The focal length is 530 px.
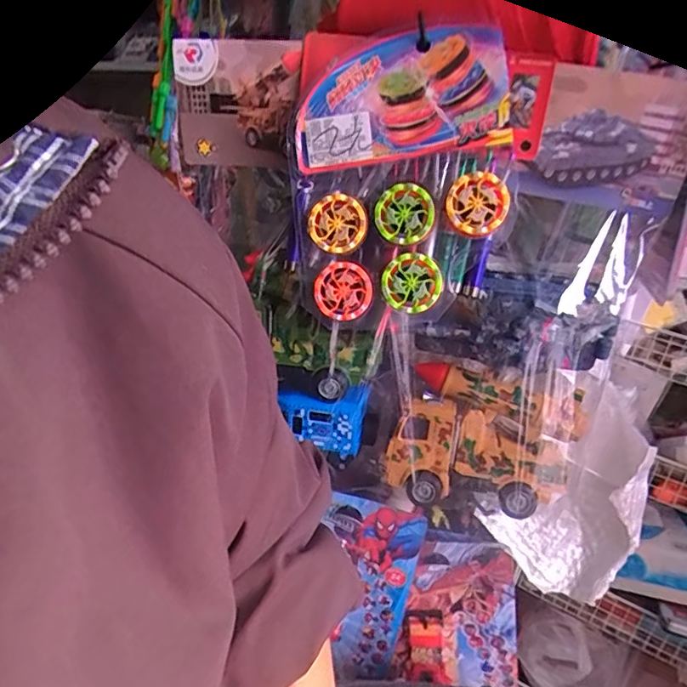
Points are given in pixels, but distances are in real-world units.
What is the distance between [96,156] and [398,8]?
306 mm

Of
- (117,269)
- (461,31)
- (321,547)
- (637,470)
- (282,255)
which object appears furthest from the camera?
(637,470)

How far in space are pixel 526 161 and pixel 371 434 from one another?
0.858 ft

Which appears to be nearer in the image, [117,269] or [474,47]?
[117,269]

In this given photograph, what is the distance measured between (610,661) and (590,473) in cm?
22.3

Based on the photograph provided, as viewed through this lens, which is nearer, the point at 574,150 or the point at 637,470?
the point at 574,150

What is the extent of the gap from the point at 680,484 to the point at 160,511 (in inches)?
20.07

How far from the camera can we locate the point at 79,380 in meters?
0.169

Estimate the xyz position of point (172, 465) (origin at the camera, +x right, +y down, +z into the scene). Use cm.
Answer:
(-5.7, 4.0, 17.4)

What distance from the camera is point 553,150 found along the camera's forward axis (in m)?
0.373

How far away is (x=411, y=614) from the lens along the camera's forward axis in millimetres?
500

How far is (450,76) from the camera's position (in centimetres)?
35.7

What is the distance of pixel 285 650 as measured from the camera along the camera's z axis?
0.886 ft

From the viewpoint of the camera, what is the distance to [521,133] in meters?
0.363

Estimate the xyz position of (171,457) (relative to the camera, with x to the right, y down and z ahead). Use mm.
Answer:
(-57, 38, 174)

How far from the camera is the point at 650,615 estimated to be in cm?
52.1

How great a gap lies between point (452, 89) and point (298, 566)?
1.046 ft

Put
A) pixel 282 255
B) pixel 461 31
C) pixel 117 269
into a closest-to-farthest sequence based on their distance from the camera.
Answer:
pixel 117 269 → pixel 461 31 → pixel 282 255

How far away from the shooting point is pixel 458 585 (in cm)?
48.7

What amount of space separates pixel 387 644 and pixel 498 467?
0.214 m

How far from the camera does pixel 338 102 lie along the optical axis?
1.222 feet

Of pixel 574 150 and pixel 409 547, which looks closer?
pixel 574 150

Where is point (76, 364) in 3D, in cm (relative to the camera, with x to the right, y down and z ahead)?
(-8.6, 0.7, 16.9)
